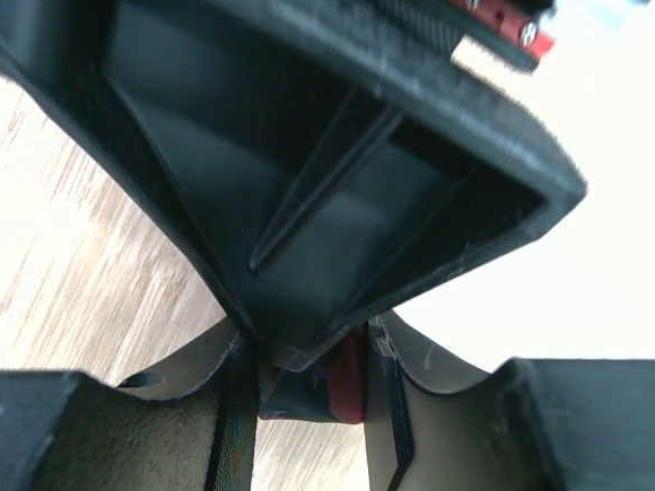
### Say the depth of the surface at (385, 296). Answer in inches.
The camera is 3.0 in from the surface at (385, 296).

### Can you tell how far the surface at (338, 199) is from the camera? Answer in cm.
I'd estimate 6.6 cm.

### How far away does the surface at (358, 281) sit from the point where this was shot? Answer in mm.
Roughly 81 mm.

